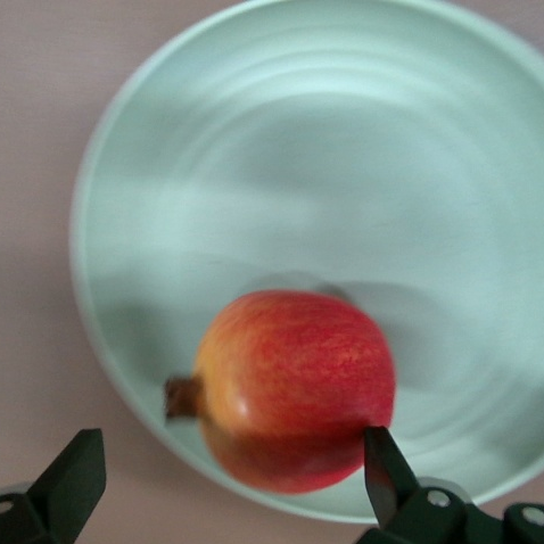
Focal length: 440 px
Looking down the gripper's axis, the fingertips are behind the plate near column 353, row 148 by 1.0in.
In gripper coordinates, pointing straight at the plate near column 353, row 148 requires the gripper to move up.
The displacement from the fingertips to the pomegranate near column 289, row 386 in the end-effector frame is 0.8in right, 1.0in up and 0.6in back.
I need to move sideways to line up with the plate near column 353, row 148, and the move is 1.9in right.
